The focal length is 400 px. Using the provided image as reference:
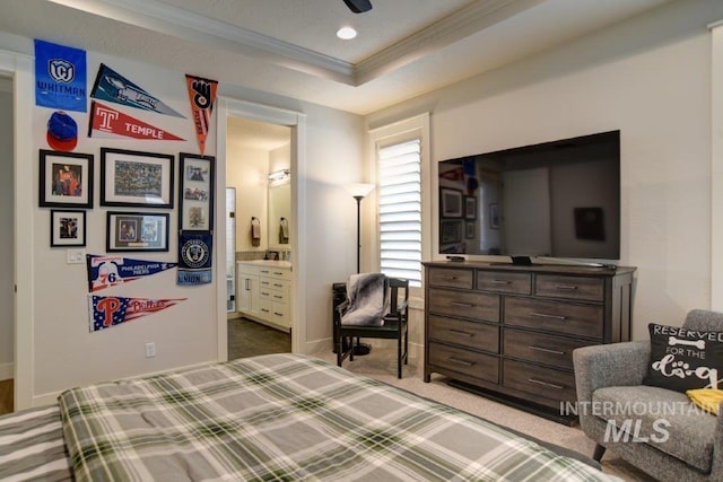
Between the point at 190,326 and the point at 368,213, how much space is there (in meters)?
2.33

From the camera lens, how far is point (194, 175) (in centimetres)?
365

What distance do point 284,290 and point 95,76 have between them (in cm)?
313

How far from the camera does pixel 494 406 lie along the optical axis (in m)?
2.99

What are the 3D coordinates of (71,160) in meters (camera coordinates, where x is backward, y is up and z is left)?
(-3.07, 0.62, 2.24)

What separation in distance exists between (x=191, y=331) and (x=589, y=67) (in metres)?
3.94

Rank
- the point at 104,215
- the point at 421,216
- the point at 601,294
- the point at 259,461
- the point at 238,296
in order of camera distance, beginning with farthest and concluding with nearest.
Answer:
the point at 238,296 > the point at 421,216 > the point at 104,215 > the point at 601,294 > the point at 259,461

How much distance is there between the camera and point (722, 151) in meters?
2.35

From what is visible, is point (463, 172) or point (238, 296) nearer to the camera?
point (463, 172)

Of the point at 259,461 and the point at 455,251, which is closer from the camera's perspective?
the point at 259,461

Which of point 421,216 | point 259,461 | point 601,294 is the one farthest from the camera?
point 421,216

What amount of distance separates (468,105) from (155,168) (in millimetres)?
2899

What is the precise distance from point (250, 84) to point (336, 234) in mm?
1825

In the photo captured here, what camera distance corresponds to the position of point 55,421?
1.41 meters

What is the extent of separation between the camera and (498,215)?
3248 millimetres

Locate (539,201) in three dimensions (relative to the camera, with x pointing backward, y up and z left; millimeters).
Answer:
(-2988, 297, -1338)

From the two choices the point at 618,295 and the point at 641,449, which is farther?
the point at 618,295

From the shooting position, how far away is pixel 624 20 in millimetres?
2764

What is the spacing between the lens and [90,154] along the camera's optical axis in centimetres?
315

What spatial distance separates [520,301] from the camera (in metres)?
2.88

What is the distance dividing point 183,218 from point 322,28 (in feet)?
6.58

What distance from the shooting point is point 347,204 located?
475 centimetres

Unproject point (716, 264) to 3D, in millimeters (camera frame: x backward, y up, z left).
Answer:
(-2371, -142, -2119)
